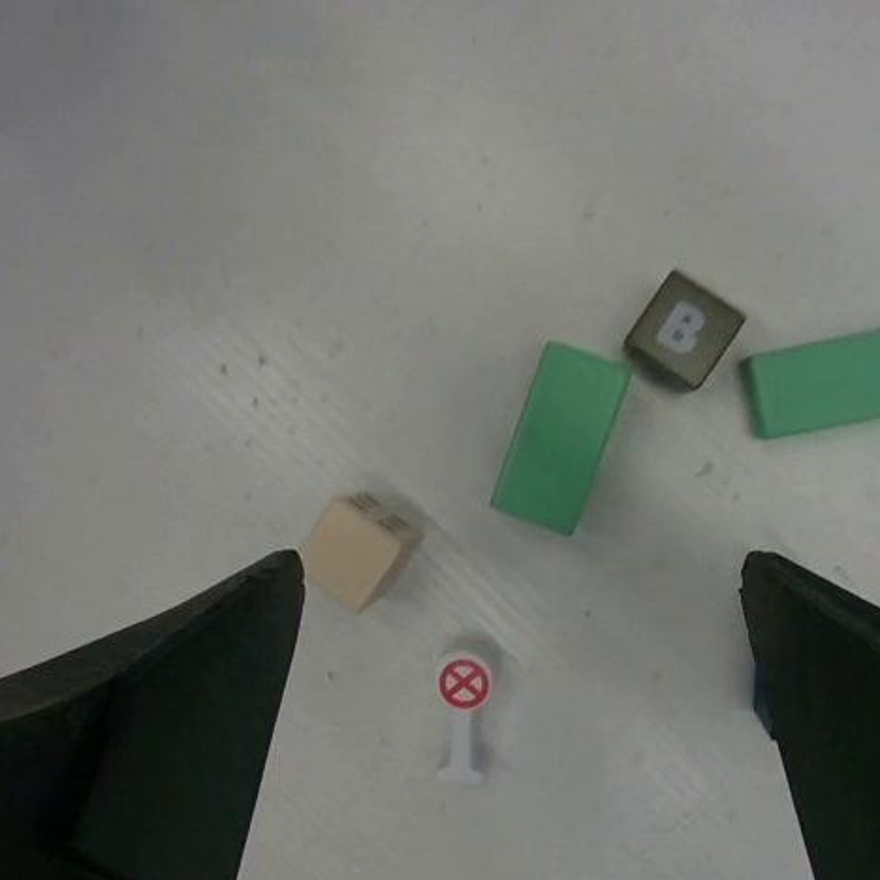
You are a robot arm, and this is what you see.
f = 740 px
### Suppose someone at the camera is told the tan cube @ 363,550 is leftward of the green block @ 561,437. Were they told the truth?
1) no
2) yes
2

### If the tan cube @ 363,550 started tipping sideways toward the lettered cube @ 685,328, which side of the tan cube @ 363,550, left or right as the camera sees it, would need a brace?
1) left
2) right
2

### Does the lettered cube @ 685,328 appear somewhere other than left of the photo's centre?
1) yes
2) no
1

